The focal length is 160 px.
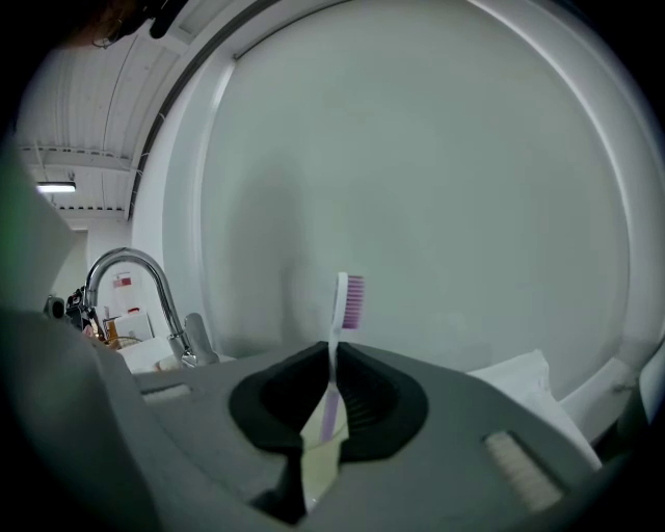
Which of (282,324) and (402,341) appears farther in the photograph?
(282,324)

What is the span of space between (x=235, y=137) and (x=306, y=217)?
44.1 cm

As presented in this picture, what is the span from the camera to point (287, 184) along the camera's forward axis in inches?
12.65

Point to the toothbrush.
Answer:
[337,311]

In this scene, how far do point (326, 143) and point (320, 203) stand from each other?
0.446 ft

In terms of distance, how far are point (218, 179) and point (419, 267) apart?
628 millimetres

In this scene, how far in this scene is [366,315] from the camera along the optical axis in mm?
278

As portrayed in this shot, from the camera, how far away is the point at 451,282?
0.225 metres

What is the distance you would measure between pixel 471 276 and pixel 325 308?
0.885ft

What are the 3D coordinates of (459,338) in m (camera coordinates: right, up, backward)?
(0.224, -0.131, -0.221)

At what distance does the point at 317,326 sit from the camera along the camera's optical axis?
313 millimetres

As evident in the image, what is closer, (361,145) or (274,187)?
(361,145)

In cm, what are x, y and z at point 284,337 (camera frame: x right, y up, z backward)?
(-11.9, -17.2, -34.5)

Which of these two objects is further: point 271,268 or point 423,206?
point 271,268

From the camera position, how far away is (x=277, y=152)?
32.8 centimetres

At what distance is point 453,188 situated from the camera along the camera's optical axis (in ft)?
0.699

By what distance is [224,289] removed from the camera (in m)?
0.412

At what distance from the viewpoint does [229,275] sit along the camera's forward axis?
0.402 meters
